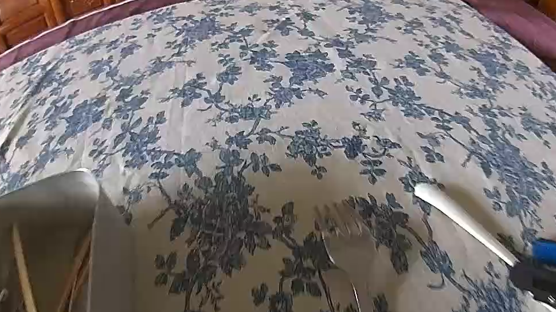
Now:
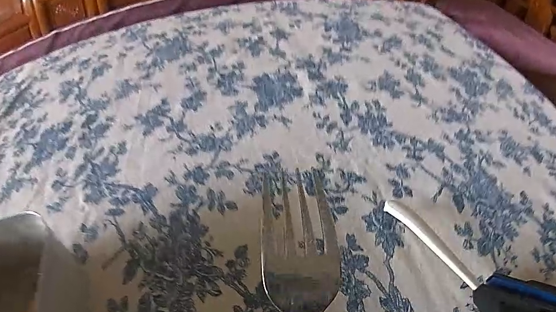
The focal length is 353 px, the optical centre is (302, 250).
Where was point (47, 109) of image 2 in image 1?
[77, 86]
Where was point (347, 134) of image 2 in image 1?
[379, 105]
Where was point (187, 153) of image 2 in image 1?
[228, 121]
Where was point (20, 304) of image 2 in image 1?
[60, 266]
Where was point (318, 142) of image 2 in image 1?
[353, 112]
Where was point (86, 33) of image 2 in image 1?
[105, 19]
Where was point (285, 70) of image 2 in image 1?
[315, 48]
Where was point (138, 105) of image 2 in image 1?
[173, 79]
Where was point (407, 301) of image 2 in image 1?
[446, 254]
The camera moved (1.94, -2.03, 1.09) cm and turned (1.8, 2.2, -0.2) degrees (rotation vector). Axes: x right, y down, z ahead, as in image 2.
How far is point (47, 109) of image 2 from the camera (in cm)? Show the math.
Same point in image 1: (77, 86)
Lens distortion: too large to triangulate
Estimated depth ~ 30.3 cm
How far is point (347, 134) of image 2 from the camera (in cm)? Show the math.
Same point in image 1: (379, 105)
Lens distortion: too large to triangulate
Estimated depth ~ 27.7 cm
